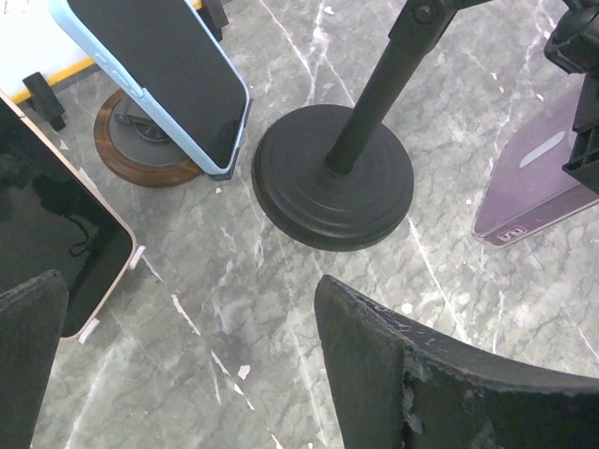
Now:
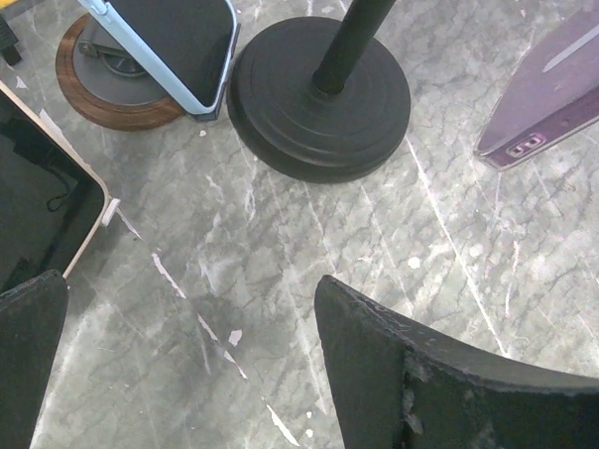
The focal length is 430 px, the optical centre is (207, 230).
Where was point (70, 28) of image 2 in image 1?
[107, 100]
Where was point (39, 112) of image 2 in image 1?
[78, 168]
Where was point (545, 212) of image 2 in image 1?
[528, 265]
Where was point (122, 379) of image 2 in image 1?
[142, 406]
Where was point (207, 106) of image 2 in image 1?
[222, 168]
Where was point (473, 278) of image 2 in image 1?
[462, 323]
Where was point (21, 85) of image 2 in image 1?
[64, 147]
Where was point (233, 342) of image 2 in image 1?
[242, 376]
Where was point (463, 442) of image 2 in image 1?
on the gripper
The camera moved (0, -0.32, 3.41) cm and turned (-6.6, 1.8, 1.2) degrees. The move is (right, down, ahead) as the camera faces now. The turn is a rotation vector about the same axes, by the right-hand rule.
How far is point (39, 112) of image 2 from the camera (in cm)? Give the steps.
Match in image 1: (78, 168)
Lens distortion: small
Without the rotation = (78, 168) rotated by (6.6, -1.8, -1.2) degrees = (58, 118)
Disparity in x = 58 − 39 = 19 px
Pixels from centre = 58 − 207 = -149 px
Depth = (focal length × move right − pixels from centre × move ahead) ÷ disparity = (430 × 0 − (-149) × 3.41) ÷ 19 = (0 − (-508.09)) ÷ 19 = 508.09 ÷ 19 = 26.7 cm
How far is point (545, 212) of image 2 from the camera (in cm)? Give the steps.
Match in image 1: (528, 265)
Lens distortion: small
Without the rotation = (528, 265) rotated by (6.6, -1.8, -1.2) degrees = (507, 209)
Disparity in x = 507 − 545 = -38 px
Pixels from centre = 507 − 207 = 300 px
Depth = (focal length × move right − pixels from centre × move ahead) ÷ disparity = (430 × 0 − 300 × 3.41) ÷ (-38) = (0 − 1023) ÷ (-38) = -1023 ÷ (-38) = 26.9 cm
